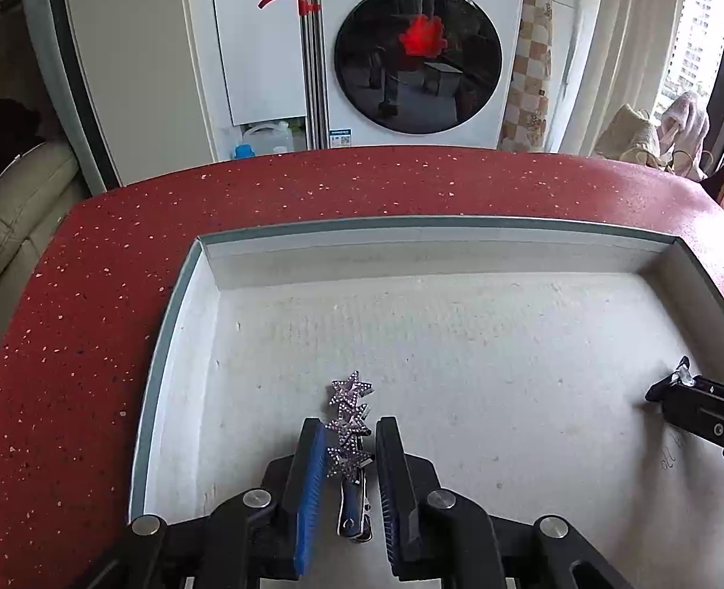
Give me the range from the camera to the tray at column 182, row 338.
(A) 2cm
(B) 4cm
(C) 7cm
(D) 13cm
(D) 13cm
What's the camera's distance to the star hair clip at column 347, row 410?
(A) 24cm
(B) 13cm
(B) 13cm
which is nearer, the point at column 284, row 203 or the point at column 546, row 84
(A) the point at column 546, row 84
(B) the point at column 284, row 203
(B) the point at column 284, row 203
